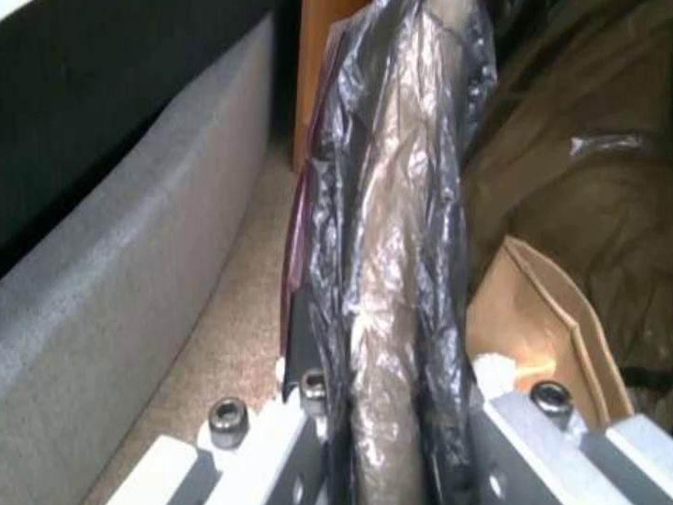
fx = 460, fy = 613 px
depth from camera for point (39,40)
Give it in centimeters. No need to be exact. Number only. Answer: 27
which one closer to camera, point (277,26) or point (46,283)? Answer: point (46,283)
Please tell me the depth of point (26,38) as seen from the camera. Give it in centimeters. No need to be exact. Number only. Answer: 26
